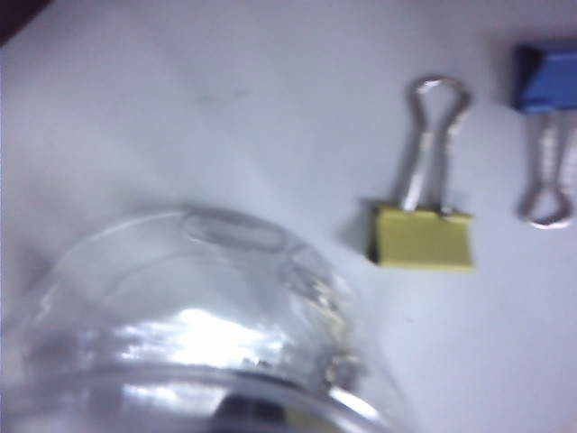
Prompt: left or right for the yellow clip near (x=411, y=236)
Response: right

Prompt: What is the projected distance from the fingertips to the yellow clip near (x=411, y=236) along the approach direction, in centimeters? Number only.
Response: 2.6

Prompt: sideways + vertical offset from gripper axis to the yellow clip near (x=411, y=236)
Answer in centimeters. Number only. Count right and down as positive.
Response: [3.9, -2.3]

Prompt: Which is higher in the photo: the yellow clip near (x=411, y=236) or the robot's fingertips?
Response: the yellow clip near (x=411, y=236)

